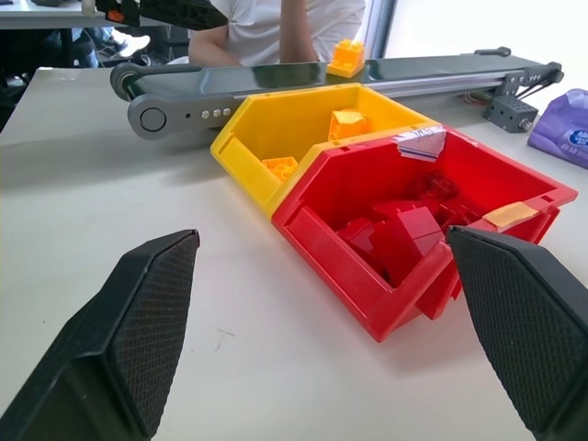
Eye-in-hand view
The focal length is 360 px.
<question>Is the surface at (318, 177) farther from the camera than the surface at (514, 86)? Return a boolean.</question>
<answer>false</answer>
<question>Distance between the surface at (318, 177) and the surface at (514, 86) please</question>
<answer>Estimated: 54.5 cm.</answer>
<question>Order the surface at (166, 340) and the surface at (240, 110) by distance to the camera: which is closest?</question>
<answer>Closer: the surface at (166, 340)</answer>
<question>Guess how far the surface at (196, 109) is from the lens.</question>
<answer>Estimated at 34.2 cm.</answer>
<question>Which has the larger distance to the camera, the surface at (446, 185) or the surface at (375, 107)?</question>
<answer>The surface at (375, 107) is the more distant one.</answer>
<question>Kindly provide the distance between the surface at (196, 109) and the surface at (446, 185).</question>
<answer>Just about 23.8 cm.</answer>
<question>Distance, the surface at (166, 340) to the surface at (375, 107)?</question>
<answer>That's roughly 35.3 cm.</answer>
